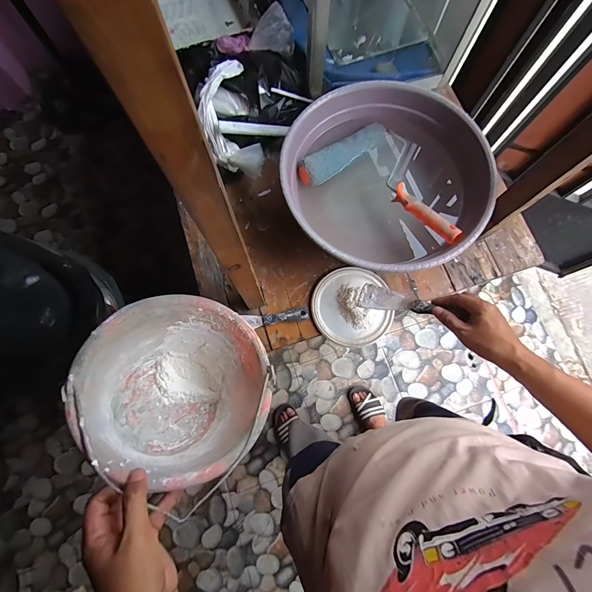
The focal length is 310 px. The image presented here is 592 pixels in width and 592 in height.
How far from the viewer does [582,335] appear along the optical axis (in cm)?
154.1

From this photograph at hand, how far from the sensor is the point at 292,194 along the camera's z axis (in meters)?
0.642

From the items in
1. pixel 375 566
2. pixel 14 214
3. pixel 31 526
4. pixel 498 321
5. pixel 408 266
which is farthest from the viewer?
pixel 14 214

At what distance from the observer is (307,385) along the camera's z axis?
1370 millimetres

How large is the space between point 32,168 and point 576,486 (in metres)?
2.309

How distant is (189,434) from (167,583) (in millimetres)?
240

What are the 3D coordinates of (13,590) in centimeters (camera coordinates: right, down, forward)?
(-109.6, 113.9, 121.9)

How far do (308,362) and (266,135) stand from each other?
0.930 meters

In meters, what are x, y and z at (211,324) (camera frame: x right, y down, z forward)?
(-0.134, 0.044, 0.497)

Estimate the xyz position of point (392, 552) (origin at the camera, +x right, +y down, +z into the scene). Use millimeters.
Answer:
(79, 210, 258)

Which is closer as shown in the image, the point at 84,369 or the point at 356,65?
the point at 84,369

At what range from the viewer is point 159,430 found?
0.508m

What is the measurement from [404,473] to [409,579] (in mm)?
101

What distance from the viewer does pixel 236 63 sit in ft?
2.470

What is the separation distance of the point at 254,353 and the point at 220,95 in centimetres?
64.9

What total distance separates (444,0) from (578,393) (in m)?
1.287

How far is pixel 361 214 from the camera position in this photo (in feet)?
2.422

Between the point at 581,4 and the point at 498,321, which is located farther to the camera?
the point at 581,4

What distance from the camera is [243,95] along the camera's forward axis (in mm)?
761

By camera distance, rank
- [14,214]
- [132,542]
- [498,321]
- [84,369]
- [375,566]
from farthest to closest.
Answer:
[14,214] > [498,321] > [84,369] > [132,542] > [375,566]

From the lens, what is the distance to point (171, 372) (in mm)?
546

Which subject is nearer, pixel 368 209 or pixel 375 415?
pixel 368 209

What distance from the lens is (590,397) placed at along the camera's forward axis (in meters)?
0.386
